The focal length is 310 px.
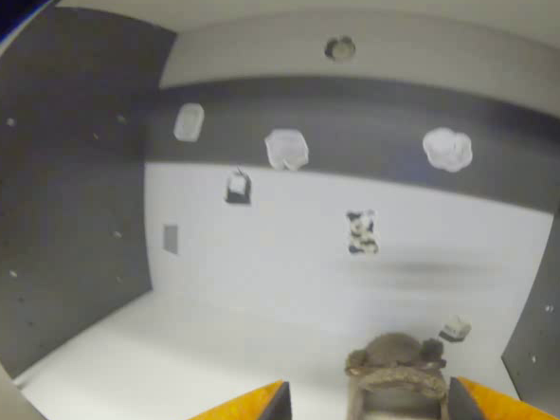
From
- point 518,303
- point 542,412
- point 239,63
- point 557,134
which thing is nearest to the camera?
point 542,412

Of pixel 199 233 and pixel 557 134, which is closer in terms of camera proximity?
pixel 557 134

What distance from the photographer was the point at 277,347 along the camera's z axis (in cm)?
30.9

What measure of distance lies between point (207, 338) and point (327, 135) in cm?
28.5

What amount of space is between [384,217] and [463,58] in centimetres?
21.4

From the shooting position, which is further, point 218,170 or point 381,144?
point 218,170

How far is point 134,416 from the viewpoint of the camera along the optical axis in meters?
0.18

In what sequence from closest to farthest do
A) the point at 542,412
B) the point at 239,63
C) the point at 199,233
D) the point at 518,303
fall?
the point at 542,412 < the point at 518,303 < the point at 239,63 < the point at 199,233

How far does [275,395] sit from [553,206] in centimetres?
31.4

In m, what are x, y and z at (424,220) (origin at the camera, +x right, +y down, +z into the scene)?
(0.143, 0.009, 0.276)

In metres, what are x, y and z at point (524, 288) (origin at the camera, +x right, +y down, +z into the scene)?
(0.258, 0.088, 0.235)

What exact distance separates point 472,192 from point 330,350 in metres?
0.25

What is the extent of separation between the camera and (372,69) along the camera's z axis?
273 millimetres

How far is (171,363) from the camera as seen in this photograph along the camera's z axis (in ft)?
0.87

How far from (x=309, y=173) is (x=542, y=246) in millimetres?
263

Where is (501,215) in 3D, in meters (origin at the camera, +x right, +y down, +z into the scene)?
(0.216, -0.002, 0.242)

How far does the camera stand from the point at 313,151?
30.9cm

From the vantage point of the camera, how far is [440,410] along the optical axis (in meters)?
0.12

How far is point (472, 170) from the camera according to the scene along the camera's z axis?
0.25 m

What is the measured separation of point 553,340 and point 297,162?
32.2 cm

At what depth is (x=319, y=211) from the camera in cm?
31.7

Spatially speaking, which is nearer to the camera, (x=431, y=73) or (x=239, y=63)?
(x=431, y=73)

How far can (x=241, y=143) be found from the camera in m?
0.34
